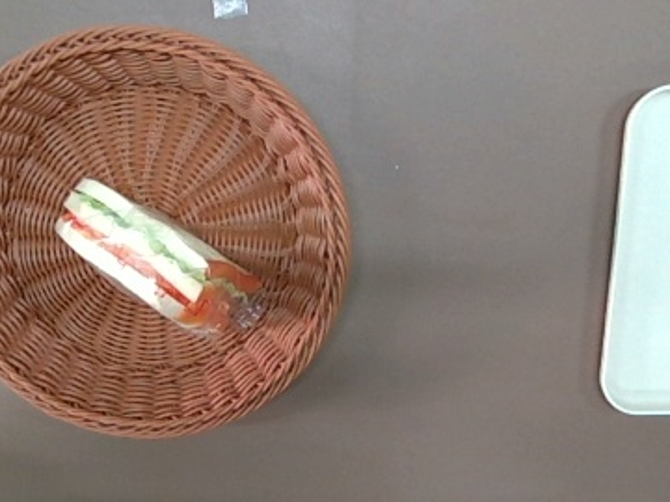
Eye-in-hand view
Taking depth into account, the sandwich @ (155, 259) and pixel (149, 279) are 1.4 centimeters apart.
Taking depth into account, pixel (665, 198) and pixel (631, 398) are 16.7 centimeters apart.
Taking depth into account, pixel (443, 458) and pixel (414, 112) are 28.6 centimeters apart.
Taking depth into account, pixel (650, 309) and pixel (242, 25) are 39.1 centimeters apart.
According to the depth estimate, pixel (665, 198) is 57.5 centimeters from the camera.
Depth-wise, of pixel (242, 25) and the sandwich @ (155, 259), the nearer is the sandwich @ (155, 259).
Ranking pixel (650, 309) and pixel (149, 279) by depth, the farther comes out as pixel (650, 309).
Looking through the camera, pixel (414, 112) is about 55.4 centimeters away.
